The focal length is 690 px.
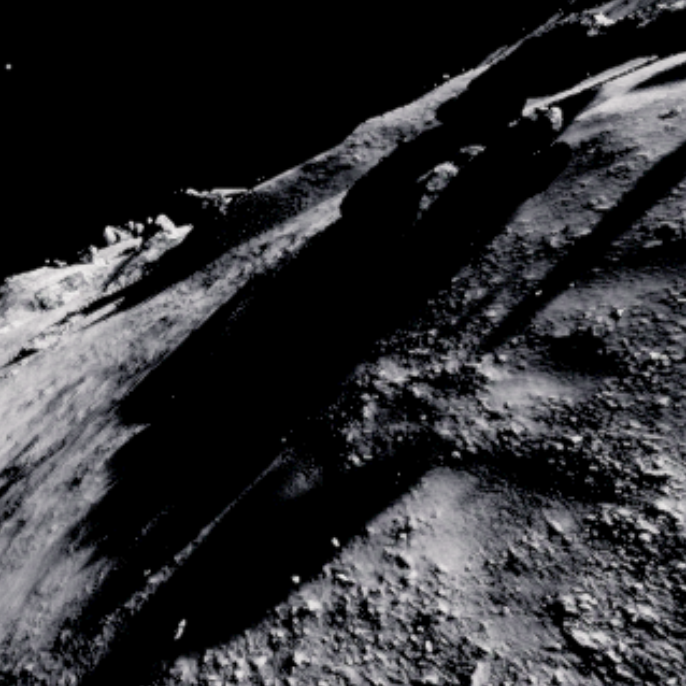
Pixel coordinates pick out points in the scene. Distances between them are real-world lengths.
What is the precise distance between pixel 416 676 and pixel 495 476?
139cm

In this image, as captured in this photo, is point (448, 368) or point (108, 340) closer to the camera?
point (448, 368)

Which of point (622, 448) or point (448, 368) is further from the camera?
point (448, 368)

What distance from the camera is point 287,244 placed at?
96.7 feet

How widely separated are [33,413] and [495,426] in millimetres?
25018

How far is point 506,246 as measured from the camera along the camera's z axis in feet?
22.3

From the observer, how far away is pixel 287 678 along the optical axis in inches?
140

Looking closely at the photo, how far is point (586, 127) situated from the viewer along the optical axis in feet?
26.6

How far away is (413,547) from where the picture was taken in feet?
13.3

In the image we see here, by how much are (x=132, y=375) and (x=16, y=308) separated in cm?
3842

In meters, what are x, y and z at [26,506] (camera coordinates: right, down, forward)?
(-5.08, 2.63, 10.36)

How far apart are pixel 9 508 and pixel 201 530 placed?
24.1 feet

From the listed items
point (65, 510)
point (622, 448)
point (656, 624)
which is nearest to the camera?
point (656, 624)

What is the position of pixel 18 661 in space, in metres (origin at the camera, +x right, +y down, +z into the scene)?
(-2.76, 2.70, 5.44)

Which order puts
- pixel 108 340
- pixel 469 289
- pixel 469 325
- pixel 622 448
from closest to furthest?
pixel 622 448, pixel 469 325, pixel 469 289, pixel 108 340

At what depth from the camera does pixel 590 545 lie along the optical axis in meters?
3.60

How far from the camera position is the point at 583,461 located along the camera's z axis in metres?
4.14

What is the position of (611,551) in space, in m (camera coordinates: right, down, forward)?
(1.26, 1.01, 3.52)

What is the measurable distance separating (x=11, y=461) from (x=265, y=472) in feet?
58.7

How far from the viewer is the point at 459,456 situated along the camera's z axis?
4.61 metres

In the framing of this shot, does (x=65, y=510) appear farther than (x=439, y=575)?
Yes

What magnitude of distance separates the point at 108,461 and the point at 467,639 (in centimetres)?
766

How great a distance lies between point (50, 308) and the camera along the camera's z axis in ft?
175
